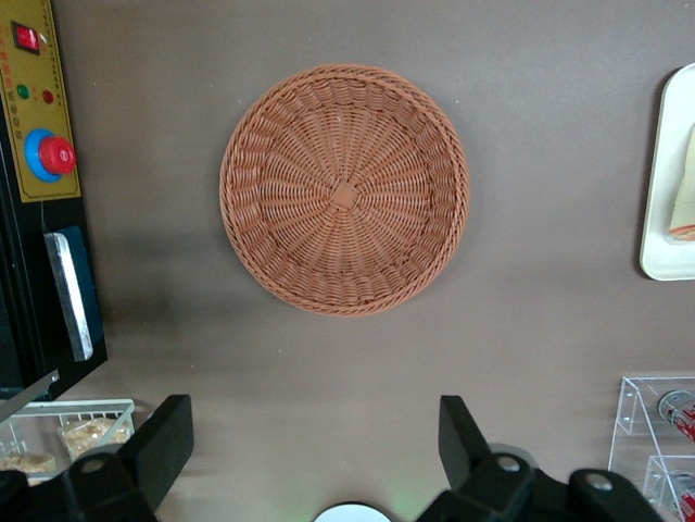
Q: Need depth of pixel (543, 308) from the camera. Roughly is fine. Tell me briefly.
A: It's 58 cm away.
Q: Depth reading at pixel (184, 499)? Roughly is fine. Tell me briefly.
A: About 68 cm from the camera.
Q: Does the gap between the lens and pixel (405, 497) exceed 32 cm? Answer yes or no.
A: yes
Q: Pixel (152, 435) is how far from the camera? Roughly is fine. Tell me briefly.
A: The depth is 12 cm.
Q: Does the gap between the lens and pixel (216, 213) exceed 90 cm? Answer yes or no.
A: no
